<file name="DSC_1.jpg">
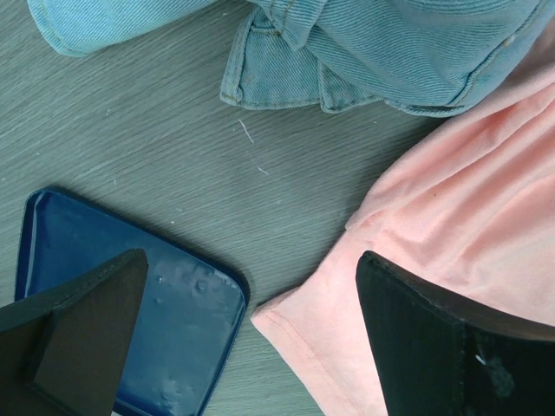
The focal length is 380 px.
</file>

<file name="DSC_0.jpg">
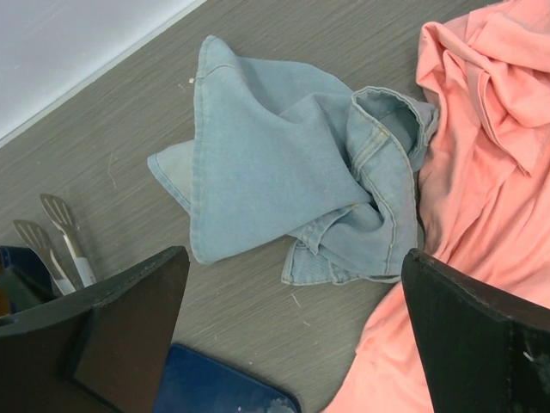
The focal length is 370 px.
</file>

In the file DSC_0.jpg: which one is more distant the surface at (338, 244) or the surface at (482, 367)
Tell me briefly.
The surface at (338, 244) sits farther back.
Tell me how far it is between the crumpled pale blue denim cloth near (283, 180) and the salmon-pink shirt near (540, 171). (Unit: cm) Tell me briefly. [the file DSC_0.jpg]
About 24.3 centimetres.
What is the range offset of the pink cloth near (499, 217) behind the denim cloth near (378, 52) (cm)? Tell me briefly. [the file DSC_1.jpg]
The pink cloth near (499, 217) is farther by 6.6 centimetres.
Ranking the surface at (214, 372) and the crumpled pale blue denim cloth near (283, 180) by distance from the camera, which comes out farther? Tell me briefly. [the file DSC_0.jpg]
It's the surface at (214, 372).
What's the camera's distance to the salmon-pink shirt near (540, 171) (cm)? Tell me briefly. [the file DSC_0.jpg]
About 33.2 centimetres from the camera.
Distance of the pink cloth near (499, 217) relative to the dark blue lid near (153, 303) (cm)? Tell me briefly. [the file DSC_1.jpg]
roughly 24.2 centimetres
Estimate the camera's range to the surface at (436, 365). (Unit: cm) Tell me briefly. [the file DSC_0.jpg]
The camera is 10.9 centimetres from the surface at (436, 365).
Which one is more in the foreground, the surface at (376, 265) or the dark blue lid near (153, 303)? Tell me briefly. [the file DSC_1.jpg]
The closer one is the surface at (376, 265).
